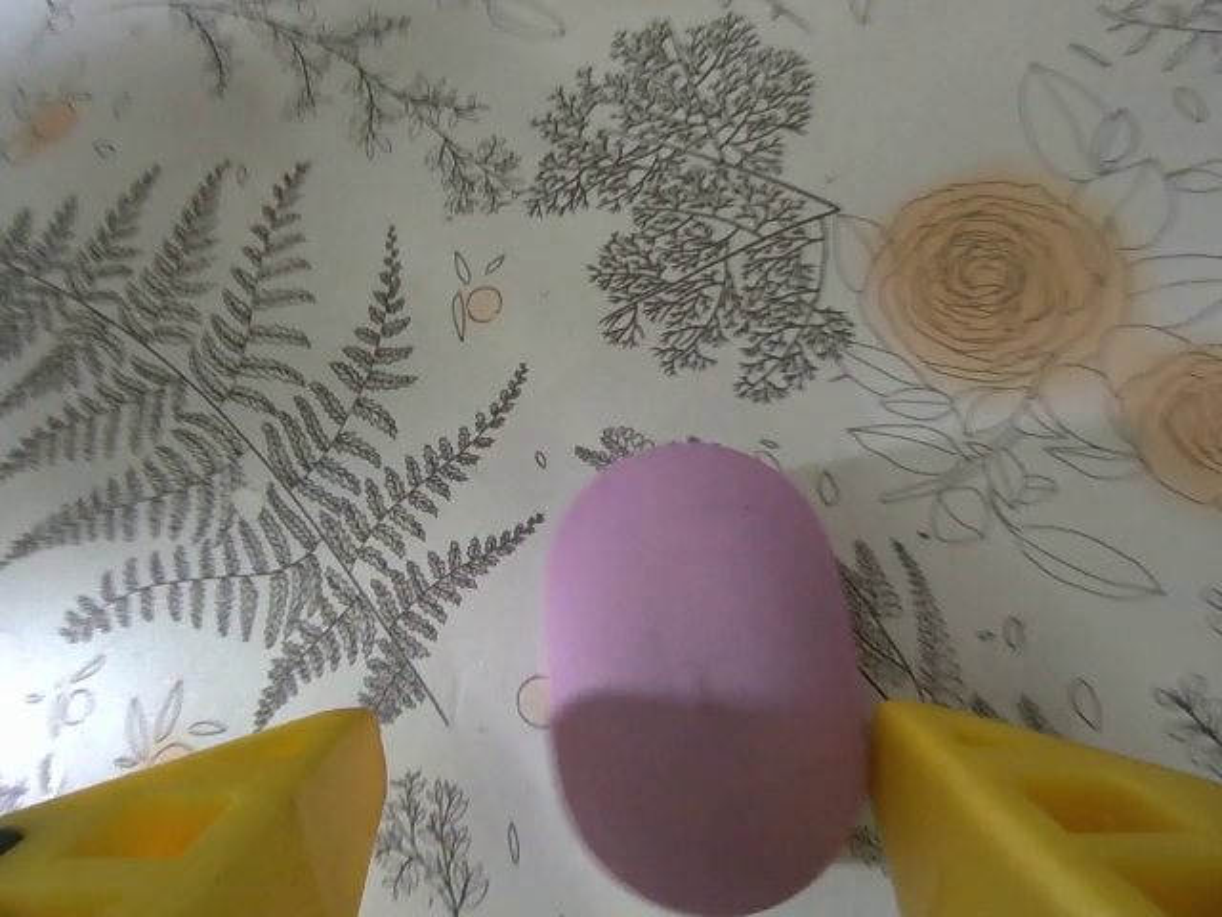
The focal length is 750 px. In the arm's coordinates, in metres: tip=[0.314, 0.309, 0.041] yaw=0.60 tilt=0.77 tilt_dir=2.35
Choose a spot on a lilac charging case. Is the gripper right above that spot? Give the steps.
Lilac charging case: pixel (707, 715)
Spot straight below the gripper: (626, 742)
Error right in the picture ~ 0.011 m
Error up in the picture ~ 0.003 m
Picture right, in the arm's axes = (cos(yaw), sin(yaw)) = (cos(0.60), sin(0.60)) = (0.825, 0.565)
Picture up, in the arm's axes = (-sin(yaw), cos(yaw)) = (-0.565, 0.825)
Move = error right * picture right + error up * picture up = 0.011 * (0.825, 0.565) + 0.003 * (-0.565, 0.825) = (0.007, 0.009) m
Target = tip + move = (0.314, 0.309) + (0.007, 0.009) = (0.321, 0.318) m
Length of the move = sqrt(0.007**2 + 0.009**2) = 0.011 m
Lined up (within 0.02 m)? 0.011 < 0.02, so yes
